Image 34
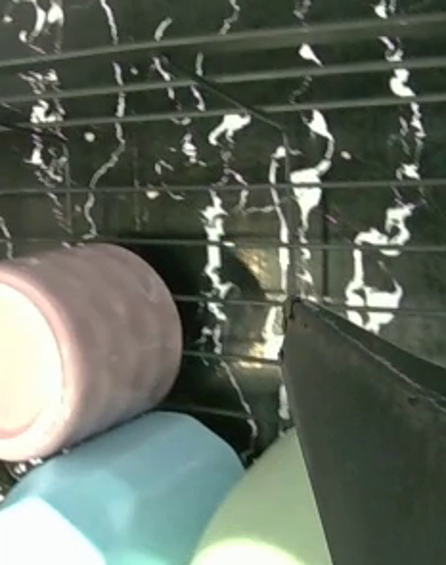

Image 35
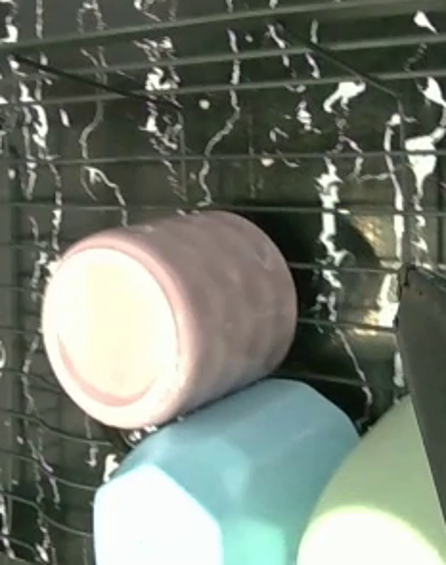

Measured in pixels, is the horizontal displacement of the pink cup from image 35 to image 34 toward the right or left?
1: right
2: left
2
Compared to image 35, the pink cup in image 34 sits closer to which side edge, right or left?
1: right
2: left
2
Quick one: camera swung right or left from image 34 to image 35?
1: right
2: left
2
